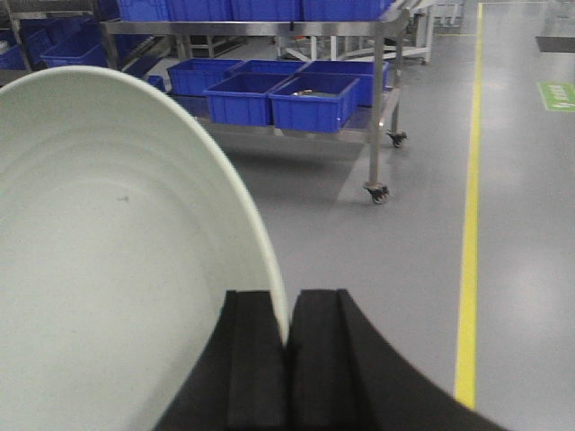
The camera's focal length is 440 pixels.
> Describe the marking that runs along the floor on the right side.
A straight yellow line runs along the grey floor.
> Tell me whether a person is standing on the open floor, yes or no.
No, nobody is standing on the open floor.
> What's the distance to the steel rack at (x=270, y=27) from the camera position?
1.91 m
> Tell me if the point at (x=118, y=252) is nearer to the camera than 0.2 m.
yes
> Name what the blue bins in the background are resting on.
A metal rack on wheels
